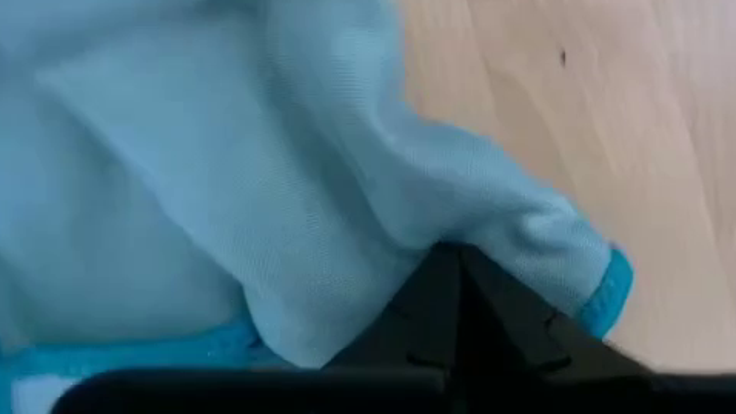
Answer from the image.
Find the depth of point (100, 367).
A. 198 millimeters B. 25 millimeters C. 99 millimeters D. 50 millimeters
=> C
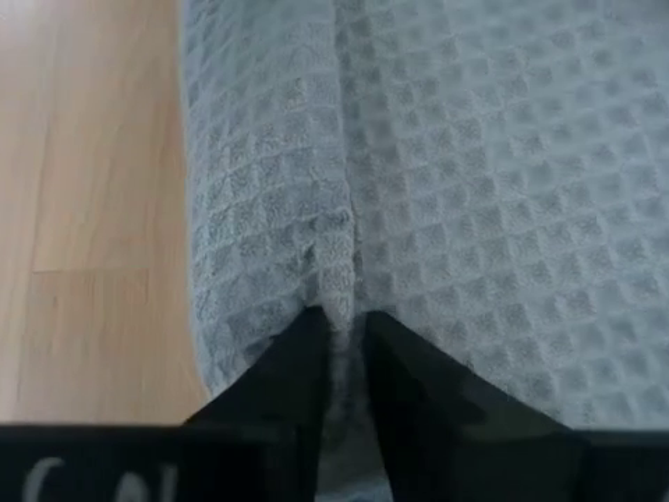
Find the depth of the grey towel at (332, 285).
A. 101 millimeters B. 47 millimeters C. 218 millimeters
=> A
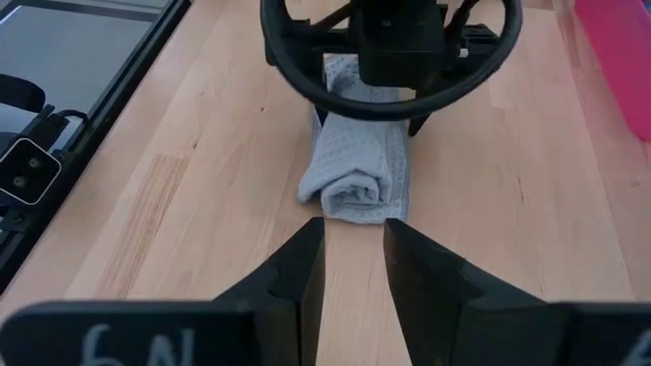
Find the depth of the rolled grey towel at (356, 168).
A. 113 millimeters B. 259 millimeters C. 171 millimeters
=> B
